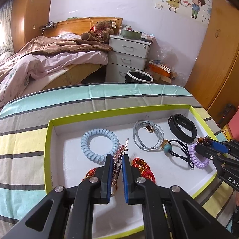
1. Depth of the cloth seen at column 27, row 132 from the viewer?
15cm
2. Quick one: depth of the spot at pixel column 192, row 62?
114cm
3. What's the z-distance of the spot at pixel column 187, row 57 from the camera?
113cm
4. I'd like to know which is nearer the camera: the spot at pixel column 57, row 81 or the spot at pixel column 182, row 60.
the spot at pixel column 57, row 81
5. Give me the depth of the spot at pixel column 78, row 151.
14cm
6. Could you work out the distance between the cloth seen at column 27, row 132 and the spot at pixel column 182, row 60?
164cm
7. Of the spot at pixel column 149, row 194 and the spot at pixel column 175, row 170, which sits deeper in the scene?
the spot at pixel column 175, row 170
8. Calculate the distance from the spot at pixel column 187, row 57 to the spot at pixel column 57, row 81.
149cm
